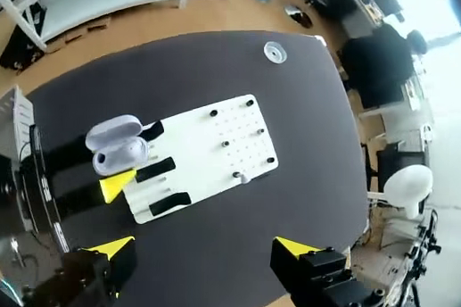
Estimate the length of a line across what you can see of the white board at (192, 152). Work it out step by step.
True span ≈ 15.6 cm
Endpoints: (177, 115), (210, 195)
Span in the image = sqrt((210 - 177)^2 + (195 - 115)^2) = 87 px
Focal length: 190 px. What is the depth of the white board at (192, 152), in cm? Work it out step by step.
Depth = focal length * true span / span in the image = 190 * 15.6 / 87 = 34.1 cm
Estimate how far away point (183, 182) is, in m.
0.323
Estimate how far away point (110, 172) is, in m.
0.137
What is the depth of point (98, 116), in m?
0.287
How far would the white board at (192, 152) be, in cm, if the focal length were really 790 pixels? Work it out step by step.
Depth = focal length * true span / span in the image = 790 * 15.6 / 87 = 141.7 cm
